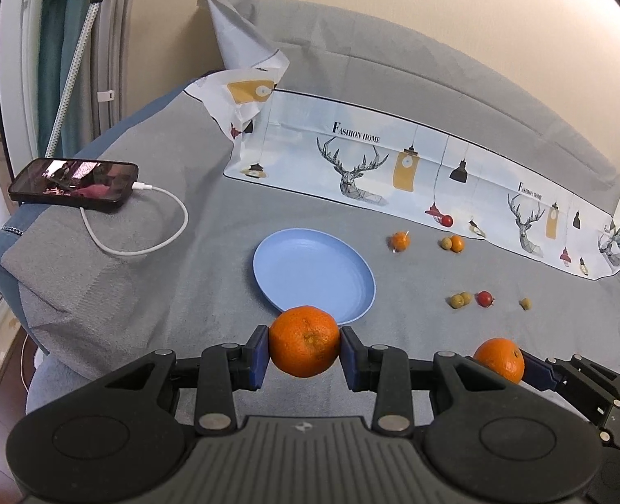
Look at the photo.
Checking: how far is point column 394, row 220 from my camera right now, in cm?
67.1 cm.
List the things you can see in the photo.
There is a blue plate, a phone with a white cable, two large orange fruits, several small round fruit-like items, a grey cloth with a printed strip, and black robotic grippers.
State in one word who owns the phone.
Unknown
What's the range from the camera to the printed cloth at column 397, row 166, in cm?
75.7 cm.
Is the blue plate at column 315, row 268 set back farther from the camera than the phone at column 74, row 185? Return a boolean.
True
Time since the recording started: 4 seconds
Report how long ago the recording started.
The recording started 4 seconds ago.
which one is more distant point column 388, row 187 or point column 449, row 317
Point column 388, row 187.
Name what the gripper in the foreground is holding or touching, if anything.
An orange fruit
